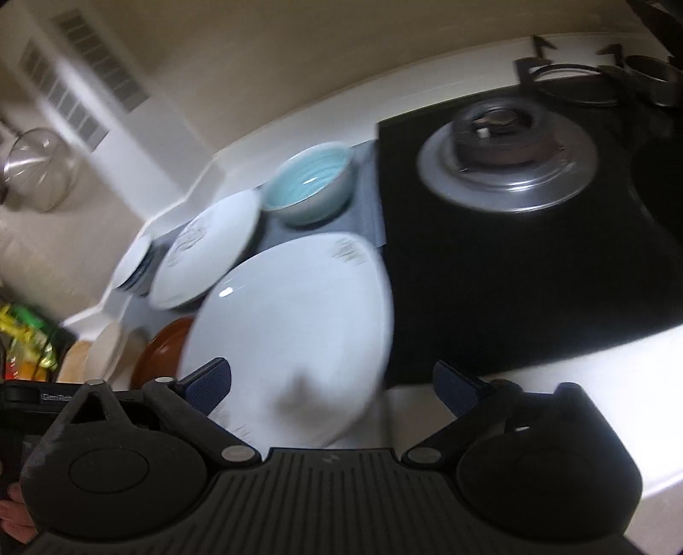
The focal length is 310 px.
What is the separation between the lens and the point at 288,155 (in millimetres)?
540

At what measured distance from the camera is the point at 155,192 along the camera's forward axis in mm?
540

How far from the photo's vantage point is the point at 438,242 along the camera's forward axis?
259 millimetres

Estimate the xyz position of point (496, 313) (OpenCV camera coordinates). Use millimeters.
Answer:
(112, 19, 198)

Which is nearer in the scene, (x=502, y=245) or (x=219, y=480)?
(x=219, y=480)

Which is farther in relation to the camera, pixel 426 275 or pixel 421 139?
pixel 421 139

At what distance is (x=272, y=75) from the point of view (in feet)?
1.561

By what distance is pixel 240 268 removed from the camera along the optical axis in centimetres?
33.1

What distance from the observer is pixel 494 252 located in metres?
0.226

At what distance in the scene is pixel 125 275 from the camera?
464 millimetres

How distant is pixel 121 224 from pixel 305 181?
16.96 inches

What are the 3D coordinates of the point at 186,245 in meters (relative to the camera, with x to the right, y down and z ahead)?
(-0.242, -0.065, 0.481)

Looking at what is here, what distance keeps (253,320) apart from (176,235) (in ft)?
1.150

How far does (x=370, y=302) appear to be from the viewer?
24.1 cm

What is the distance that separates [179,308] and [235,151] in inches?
14.56

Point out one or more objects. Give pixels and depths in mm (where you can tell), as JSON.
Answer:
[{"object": "white counter", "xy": [616, 381]}, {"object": "black gas hob", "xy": [534, 238], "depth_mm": 213}, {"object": "wire strainer", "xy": [39, 174]}]

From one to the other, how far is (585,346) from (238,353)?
29.2 cm

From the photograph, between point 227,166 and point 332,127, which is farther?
point 227,166
